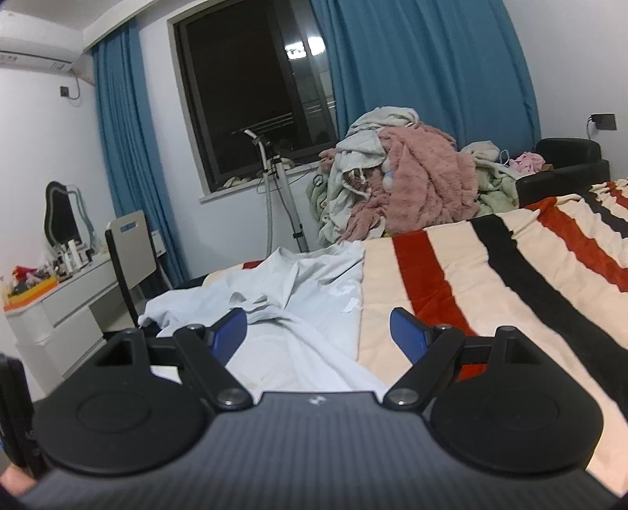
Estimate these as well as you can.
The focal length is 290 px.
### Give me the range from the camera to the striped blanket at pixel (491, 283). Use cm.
47.6

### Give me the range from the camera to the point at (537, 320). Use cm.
34.1

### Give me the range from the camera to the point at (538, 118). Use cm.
148.7

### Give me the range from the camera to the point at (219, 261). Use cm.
201.8

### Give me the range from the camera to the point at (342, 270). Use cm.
62.9

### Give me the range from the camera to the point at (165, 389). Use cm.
5.3

